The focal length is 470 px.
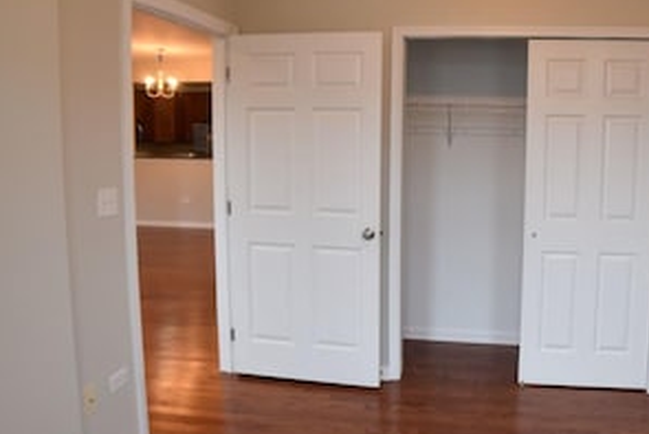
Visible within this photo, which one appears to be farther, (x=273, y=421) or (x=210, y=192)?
(x=210, y=192)

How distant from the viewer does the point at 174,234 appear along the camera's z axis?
790 centimetres

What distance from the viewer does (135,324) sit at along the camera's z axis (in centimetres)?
235

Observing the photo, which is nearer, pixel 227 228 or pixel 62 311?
pixel 62 311

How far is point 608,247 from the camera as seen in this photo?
7.95 ft

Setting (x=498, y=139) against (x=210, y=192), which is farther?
(x=210, y=192)

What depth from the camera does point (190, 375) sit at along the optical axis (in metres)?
3.22

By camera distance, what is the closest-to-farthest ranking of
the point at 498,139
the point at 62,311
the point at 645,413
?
the point at 62,311, the point at 645,413, the point at 498,139

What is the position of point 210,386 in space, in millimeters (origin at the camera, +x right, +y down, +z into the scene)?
(-586, 981, 3053)

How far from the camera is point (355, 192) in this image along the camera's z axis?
8.83ft

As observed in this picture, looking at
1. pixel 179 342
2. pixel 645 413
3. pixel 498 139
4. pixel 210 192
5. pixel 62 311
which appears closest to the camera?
pixel 62 311

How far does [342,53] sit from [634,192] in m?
1.83

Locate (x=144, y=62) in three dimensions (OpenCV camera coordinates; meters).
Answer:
(-2.47, -2.33, 7.79)

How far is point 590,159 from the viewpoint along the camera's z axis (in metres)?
2.39

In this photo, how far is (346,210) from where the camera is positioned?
2.72 meters

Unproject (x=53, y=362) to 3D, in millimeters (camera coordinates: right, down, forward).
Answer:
(-824, 466, 1831)

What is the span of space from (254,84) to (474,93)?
4.74 feet

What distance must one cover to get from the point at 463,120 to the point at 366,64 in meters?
0.94

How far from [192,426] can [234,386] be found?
0.40 metres

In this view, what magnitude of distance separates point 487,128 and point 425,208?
72cm

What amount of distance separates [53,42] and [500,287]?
279 cm

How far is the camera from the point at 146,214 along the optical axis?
845 cm

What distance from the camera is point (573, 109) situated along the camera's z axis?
2387mm
